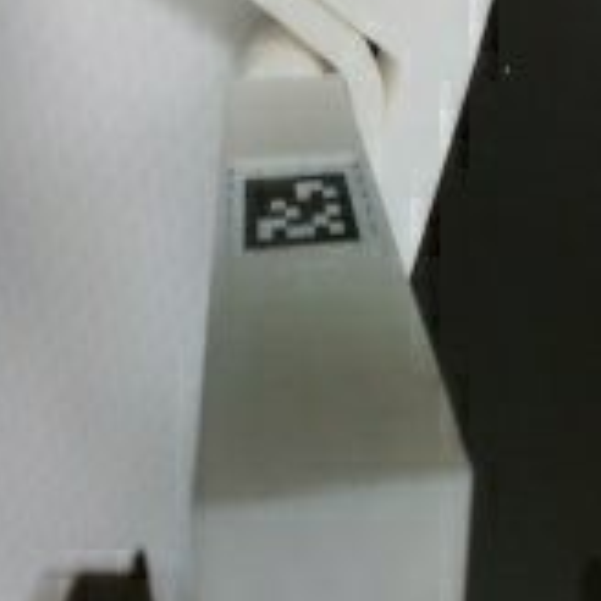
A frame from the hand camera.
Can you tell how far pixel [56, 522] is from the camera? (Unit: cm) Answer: 23.0 centimeters
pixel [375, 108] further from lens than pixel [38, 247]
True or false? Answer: false
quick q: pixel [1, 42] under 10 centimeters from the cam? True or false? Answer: false
